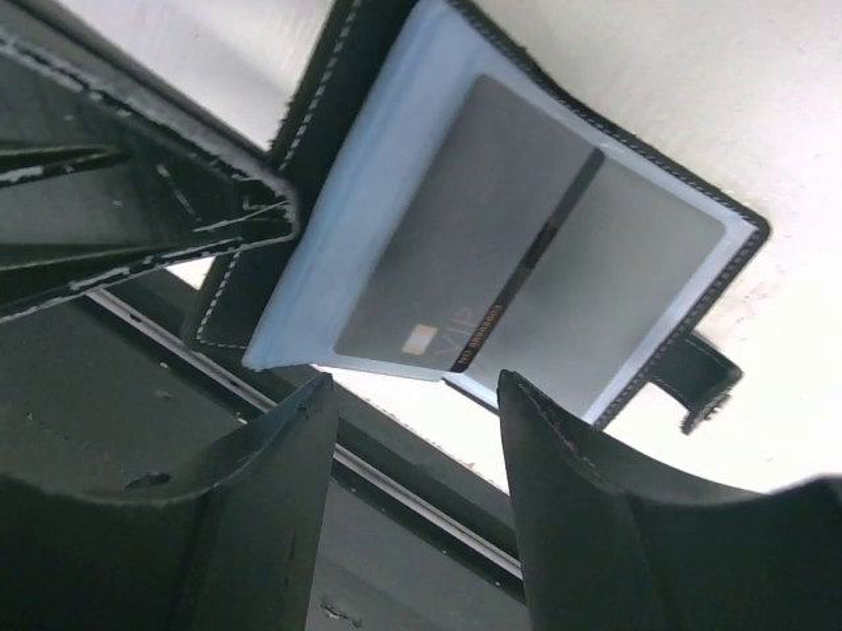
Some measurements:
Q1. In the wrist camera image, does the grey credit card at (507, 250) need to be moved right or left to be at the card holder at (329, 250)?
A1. Left

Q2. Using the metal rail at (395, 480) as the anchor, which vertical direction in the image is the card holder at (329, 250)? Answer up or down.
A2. Up

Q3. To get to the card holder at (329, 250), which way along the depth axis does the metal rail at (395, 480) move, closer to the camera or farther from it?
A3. Closer

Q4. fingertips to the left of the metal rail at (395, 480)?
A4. Nope

